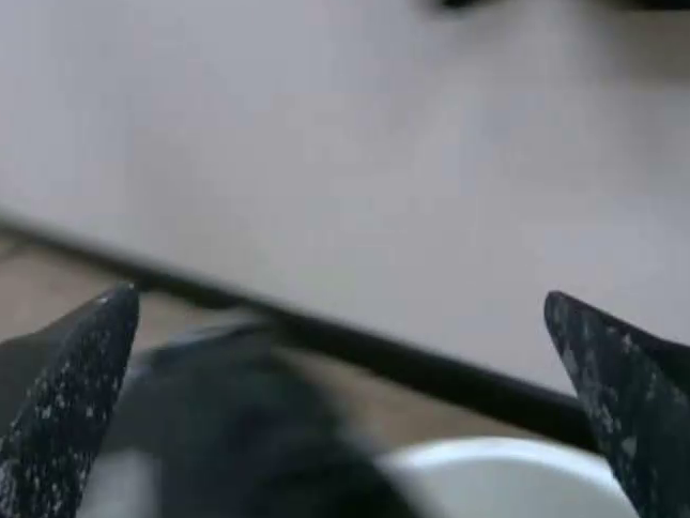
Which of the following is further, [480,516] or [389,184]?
[389,184]

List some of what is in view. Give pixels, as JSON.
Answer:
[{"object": "dark trash bag", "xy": [261, 488]}]

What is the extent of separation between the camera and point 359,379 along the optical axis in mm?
710

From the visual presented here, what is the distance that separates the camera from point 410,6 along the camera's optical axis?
51.0 cm

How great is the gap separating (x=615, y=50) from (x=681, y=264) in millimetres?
160

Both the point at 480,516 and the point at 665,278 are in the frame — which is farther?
the point at 665,278

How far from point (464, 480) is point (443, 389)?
34.9cm

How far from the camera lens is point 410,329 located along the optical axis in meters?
0.706

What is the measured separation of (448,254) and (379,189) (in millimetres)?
100

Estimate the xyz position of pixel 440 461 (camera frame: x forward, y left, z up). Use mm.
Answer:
(333, -59, -97)

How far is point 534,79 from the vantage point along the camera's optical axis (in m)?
0.479

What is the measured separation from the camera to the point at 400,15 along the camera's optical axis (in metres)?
0.519

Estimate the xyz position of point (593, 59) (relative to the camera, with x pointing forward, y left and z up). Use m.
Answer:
(0.446, -0.204, 0.123)

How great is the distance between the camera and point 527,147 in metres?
0.510

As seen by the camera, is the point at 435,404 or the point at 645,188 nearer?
the point at 645,188

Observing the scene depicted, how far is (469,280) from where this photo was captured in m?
0.621

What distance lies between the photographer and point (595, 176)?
0.488 metres

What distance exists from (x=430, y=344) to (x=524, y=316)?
0.137 meters
